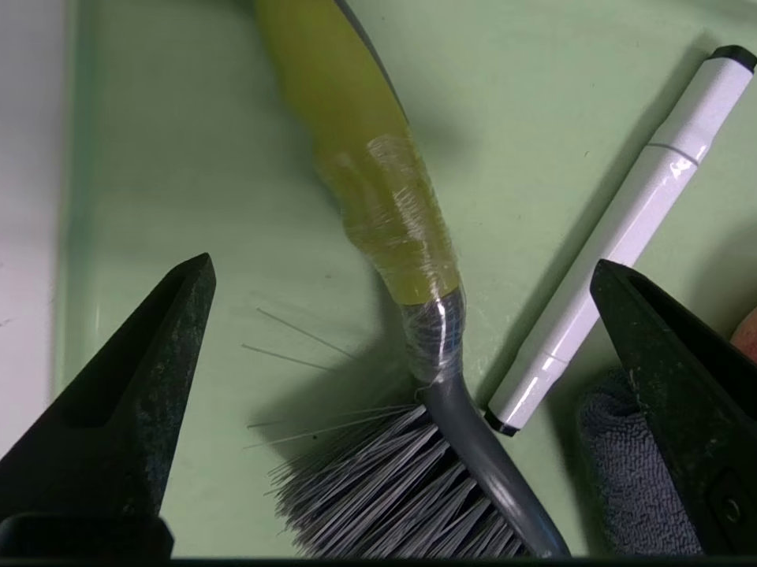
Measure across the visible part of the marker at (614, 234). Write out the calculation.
Real size ≈ 1.8 cm
Endpoints: (598, 224), (641, 252)
Size in pixels = √((641 − 598)² + (252 − 224)²) = 51 px
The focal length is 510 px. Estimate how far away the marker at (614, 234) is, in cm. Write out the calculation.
Depth = focal length × real size / size in pixels = 510 × 1.8 / 51 = 18.0 cm
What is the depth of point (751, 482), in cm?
7.2
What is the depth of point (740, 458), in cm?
7.3
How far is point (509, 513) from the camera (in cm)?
17.5
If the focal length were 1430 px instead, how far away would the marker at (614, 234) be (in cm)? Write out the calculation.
Depth = focal length × real size / size in pixels = 1430 × 1.8 / 51 = 50.5 cm
